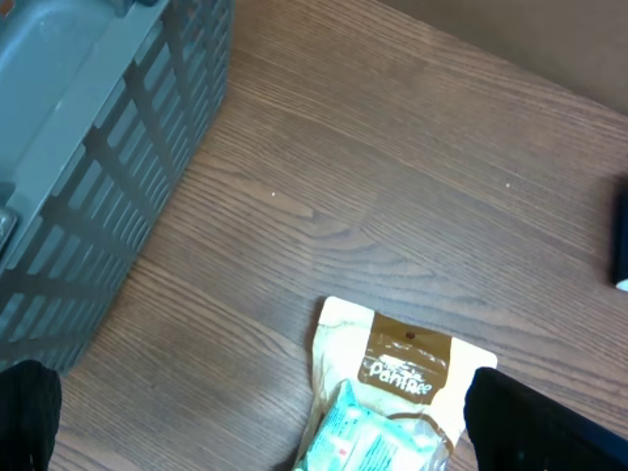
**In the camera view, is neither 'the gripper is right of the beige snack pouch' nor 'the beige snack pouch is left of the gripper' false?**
No.

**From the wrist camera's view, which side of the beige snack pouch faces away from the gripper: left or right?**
Right.

